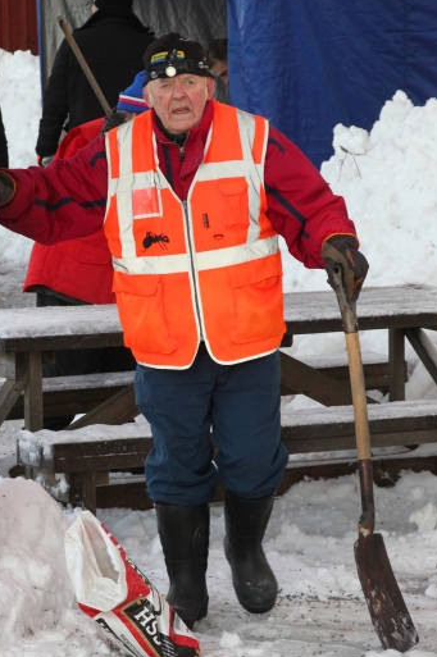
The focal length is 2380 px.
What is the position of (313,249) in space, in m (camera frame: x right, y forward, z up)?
(0.28, 7.00, 0.23)

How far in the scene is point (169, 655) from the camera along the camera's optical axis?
6305 mm

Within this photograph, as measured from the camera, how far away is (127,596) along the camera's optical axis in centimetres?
615

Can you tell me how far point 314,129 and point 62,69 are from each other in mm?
6646

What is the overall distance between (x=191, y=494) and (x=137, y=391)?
0.37 m

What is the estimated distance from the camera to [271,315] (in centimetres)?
718

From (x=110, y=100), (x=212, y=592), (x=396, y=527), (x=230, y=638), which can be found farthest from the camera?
(x=110, y=100)

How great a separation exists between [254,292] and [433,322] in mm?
2826

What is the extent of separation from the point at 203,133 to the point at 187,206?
25cm

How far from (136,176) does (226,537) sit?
4.65 feet

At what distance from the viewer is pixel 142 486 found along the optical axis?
32.0 ft

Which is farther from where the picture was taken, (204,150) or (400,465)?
(400,465)

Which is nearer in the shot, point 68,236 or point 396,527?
point 68,236

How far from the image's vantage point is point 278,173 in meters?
7.02

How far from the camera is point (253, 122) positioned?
715cm

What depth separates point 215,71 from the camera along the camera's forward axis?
68.3 feet

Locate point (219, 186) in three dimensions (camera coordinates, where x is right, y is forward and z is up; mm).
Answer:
(4, 6940, 415)

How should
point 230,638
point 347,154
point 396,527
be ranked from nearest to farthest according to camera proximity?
point 230,638
point 396,527
point 347,154

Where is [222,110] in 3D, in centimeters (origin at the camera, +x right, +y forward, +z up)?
(1, 716, 66)

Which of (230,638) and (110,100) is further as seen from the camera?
(110,100)

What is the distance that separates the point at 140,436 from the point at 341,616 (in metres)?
1.57

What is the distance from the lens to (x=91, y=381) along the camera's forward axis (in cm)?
1029

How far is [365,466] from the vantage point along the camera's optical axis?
6.98m
